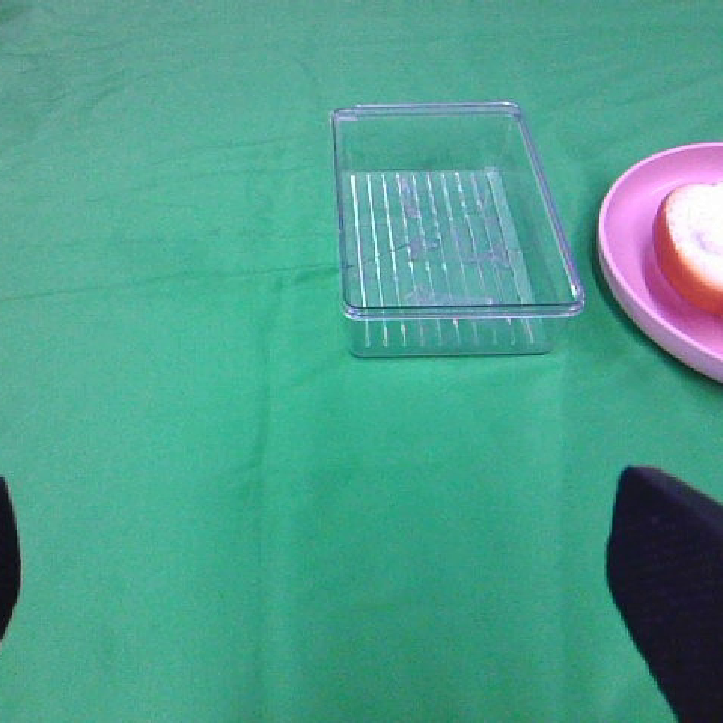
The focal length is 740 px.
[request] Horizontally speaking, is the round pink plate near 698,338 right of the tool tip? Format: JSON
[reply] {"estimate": true}
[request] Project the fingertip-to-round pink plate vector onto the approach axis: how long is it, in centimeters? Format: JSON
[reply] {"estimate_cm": 31.0}
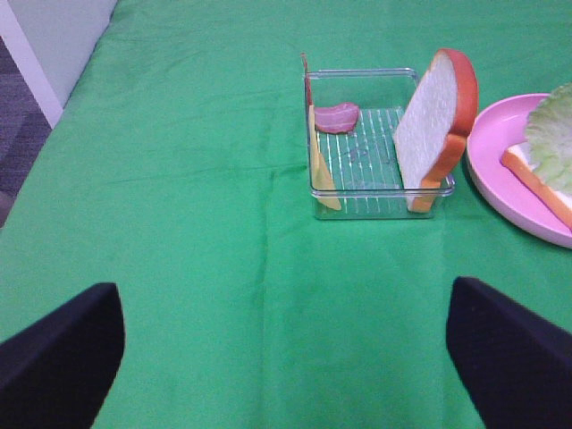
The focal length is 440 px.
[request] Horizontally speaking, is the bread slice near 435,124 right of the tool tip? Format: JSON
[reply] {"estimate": true}
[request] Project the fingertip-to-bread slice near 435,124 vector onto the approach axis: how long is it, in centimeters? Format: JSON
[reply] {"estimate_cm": 29.1}
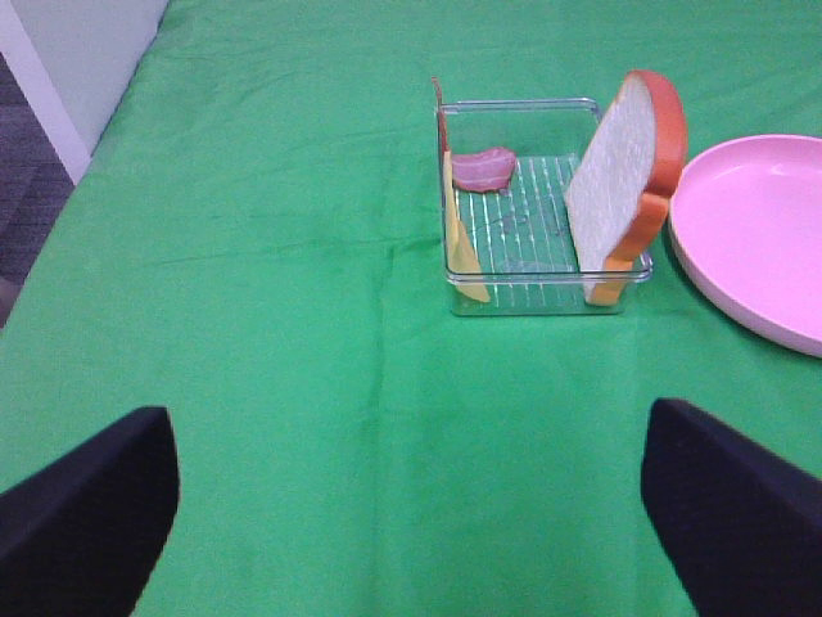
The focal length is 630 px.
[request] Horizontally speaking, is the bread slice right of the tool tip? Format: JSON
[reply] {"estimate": true}
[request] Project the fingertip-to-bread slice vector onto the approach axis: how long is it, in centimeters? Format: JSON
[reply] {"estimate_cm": 29.3}
